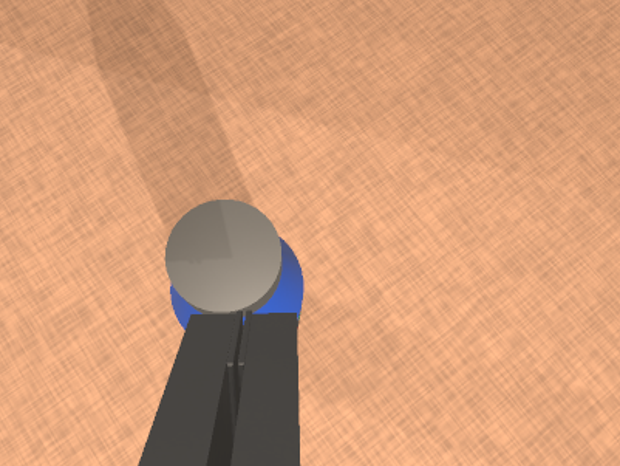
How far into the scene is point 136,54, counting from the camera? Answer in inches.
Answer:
Estimated at 12.3 in.
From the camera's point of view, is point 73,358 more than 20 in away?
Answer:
No.
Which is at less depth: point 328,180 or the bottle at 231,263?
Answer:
It looks like the bottle at 231,263 is nearer.
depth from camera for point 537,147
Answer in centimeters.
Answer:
Looks like 30.6 cm.
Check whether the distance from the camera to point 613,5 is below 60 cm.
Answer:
Yes.
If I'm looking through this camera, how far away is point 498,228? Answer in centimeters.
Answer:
Point 498,228 sits about 29.2 cm away.
